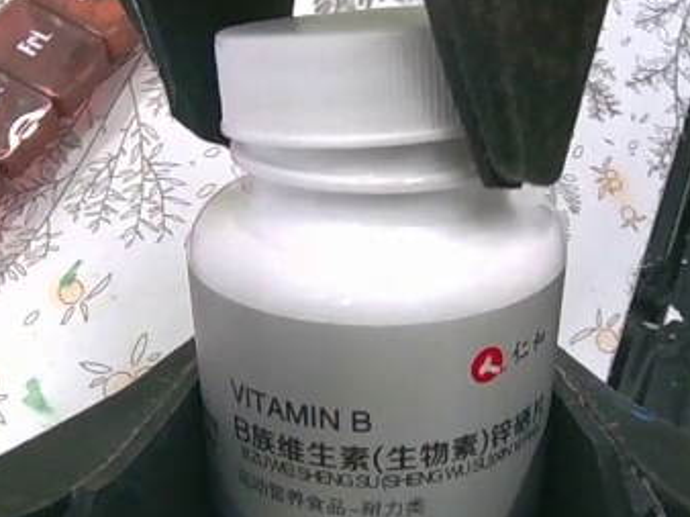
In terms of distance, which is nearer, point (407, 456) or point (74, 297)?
point (407, 456)

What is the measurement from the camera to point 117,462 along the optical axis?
3.46 inches

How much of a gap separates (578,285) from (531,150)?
0.214m

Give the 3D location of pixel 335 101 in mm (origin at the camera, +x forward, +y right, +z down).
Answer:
(85, -1, -17)

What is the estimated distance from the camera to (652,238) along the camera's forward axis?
296 millimetres

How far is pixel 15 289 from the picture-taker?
268mm

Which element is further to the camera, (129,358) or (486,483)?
(129,358)

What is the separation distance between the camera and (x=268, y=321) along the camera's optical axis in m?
0.091

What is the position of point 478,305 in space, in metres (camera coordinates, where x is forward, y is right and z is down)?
(0.089, 0.015, 0.005)

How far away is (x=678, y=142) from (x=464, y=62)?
0.267m

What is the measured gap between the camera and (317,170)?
0.089m

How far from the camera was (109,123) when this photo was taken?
29.3cm

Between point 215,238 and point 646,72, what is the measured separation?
275mm

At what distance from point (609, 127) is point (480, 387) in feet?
0.805

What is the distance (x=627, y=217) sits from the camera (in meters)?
0.297

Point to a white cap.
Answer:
(341, 80)

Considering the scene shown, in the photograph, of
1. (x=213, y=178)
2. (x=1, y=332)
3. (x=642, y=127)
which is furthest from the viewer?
(x=642, y=127)

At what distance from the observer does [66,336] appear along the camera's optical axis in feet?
0.864
